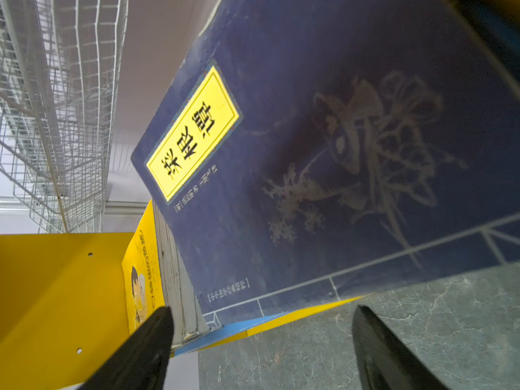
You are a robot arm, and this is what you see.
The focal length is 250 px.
Input: If the gripper moved a little to the right in this view, would it get closer to the cartoon boy?
Output: no
Input: If the cartoon boy were moved farther out on its current side of the gripper, which way would it go in the image, left or right?
Output: left
